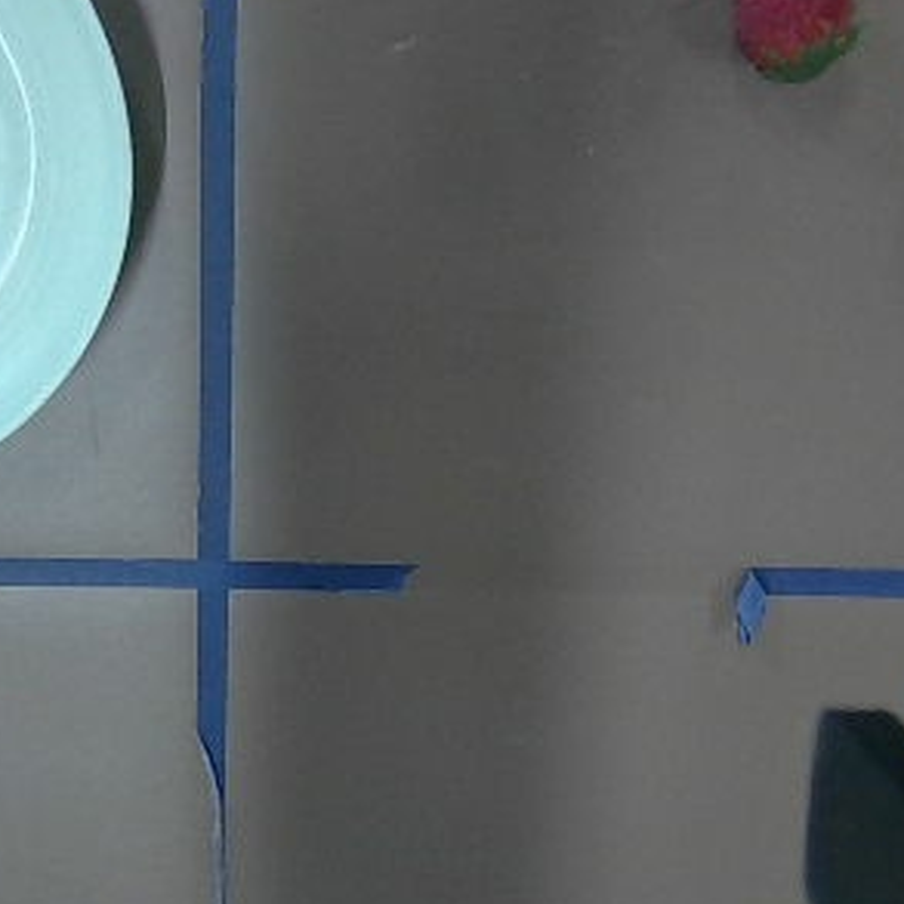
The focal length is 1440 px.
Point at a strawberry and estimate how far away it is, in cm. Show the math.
Position in the image: (791, 1)
Edges: (734, 13), (854, 5)
Size in the image = sqrt((854 - 734)^2 + (13 - 5)^2) = 120 px
Physical size ≈ 3.0 cm
Distance = focal length * physical size / size in the image = 1440 * 3.0 / 120 = 36.0 cm
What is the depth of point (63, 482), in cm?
44.6
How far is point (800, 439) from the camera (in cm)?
44.0
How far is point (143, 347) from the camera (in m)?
0.431
